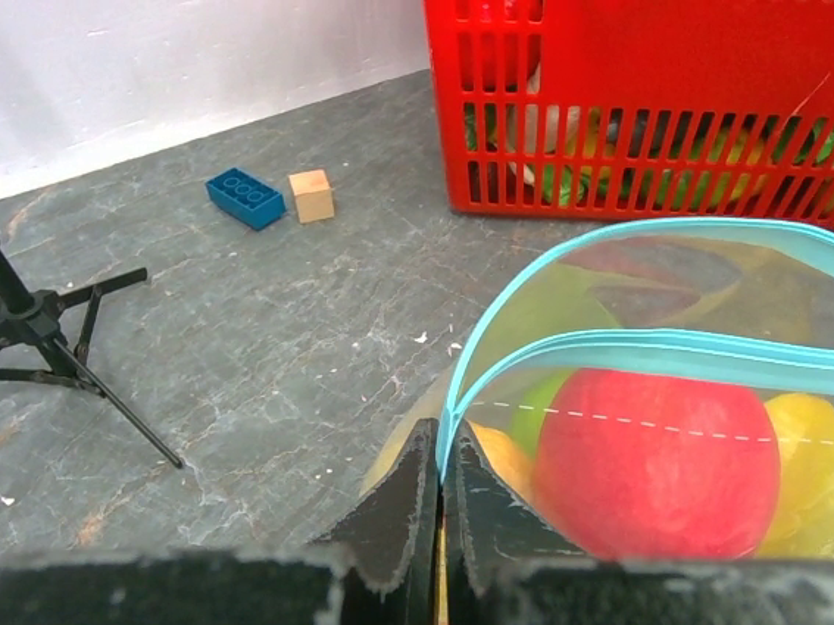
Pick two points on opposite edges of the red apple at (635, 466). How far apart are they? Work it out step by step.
Real size ≈ 7.9 cm
Edges: (537, 457), (779, 481)
Size in pixels = √((779 - 537)² + (481 - 457)²) = 243 px
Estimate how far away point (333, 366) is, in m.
0.430
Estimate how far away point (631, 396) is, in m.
0.186
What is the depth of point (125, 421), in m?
0.401
